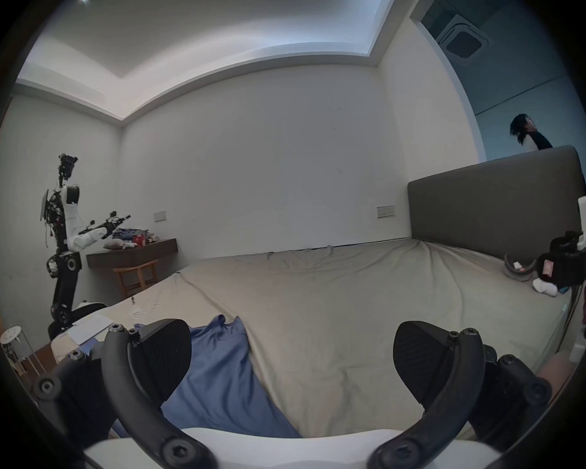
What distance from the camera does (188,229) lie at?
1.559 meters

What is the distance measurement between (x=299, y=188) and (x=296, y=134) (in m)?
0.491

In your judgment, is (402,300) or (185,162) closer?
(402,300)

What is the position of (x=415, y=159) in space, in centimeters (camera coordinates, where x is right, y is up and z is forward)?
(105.2, 63.9, 124.5)

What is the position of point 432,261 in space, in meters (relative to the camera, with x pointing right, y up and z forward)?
(0.739, -0.143, 0.774)

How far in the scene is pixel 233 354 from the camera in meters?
0.346

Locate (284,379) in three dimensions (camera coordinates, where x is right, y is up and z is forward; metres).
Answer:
(-0.016, -0.292, 0.290)

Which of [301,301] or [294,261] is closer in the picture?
[301,301]

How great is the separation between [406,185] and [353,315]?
1420 mm

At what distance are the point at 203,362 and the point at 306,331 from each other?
280 mm

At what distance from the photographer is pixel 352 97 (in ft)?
4.417

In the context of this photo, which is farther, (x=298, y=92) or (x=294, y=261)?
(x=298, y=92)

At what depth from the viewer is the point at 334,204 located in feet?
4.858

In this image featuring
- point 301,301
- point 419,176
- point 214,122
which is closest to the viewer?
point 301,301

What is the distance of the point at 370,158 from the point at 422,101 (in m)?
0.694

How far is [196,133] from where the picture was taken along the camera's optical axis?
4.757 feet

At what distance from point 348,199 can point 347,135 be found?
0.584 metres

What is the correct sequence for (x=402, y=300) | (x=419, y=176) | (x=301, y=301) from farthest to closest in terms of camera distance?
(x=419, y=176)
(x=301, y=301)
(x=402, y=300)

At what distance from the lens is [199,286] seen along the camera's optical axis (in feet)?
2.823

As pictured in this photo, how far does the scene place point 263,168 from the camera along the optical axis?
1472mm

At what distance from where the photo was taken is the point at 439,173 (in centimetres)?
95.5

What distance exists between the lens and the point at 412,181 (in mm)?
1309

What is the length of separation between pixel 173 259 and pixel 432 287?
2.048m
